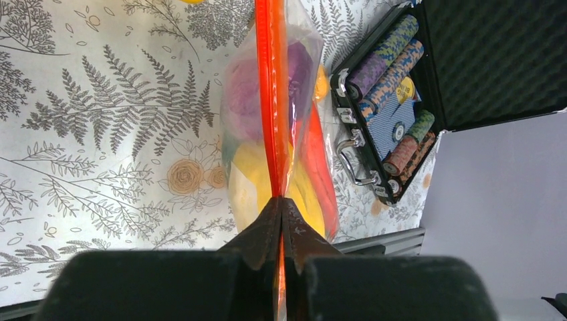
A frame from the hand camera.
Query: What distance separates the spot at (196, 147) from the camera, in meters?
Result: 0.311 meters
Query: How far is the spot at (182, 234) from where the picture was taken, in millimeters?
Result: 322 millimeters
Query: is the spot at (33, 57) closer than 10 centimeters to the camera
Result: No
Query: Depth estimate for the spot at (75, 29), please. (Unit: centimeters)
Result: 22.5 centimeters
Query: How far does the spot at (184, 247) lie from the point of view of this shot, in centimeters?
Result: 32.7 centimeters
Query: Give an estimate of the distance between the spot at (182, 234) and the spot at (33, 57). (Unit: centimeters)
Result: 20.6 centimeters
